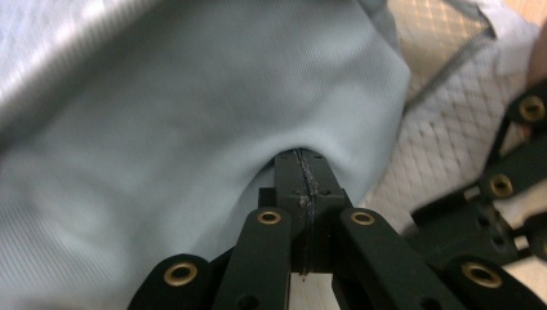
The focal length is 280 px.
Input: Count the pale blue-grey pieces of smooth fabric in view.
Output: There is one.
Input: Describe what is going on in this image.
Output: A black gripper with brass-coloured fittings is pressed against a smooth, pale grey-blue fabric item. Beside the fabric is a pale, mesh-like material with a diamond pattern, and part of another black jointed mechanism shows at the right edge. A light, wood-toned surface is visible in the top right corner.
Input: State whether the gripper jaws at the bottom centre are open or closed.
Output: Closed
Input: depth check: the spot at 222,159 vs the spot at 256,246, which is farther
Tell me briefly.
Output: The spot at 222,159, by depth.
